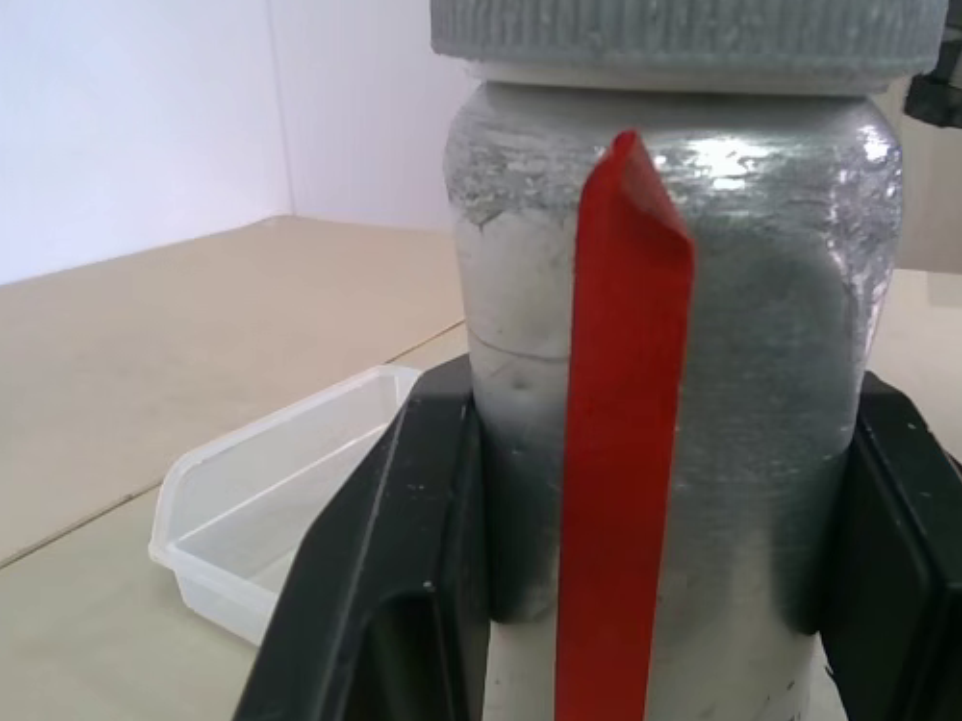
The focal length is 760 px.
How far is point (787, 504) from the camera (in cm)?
6.9
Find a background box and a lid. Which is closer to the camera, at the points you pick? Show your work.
Background box: at (283, 495), depth ~ 25.6 cm
Lid: at (689, 8), depth ~ 5.7 cm
Comparison: 5.7 < 25.6
Closer to the camera: lid
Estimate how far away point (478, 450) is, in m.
0.074
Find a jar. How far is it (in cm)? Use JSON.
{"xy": [670, 448], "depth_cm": 6.5}
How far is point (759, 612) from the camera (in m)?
0.073
